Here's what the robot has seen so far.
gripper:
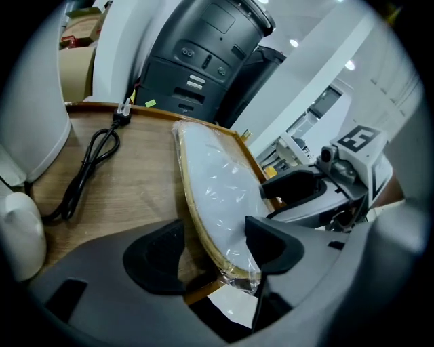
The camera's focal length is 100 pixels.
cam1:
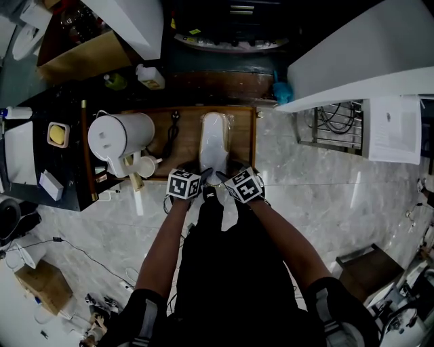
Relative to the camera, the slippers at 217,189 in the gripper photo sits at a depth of 0.11 m.
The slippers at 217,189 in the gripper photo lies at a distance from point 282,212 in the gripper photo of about 0.08 m.
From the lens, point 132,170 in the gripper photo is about 0.11 m away.
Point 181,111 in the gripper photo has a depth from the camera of 0.59 m.
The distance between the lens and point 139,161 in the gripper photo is 0.12 m.
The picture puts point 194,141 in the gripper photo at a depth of 0.13 m.
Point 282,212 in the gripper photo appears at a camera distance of 0.09 m.
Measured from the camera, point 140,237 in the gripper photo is 0.05 m away.
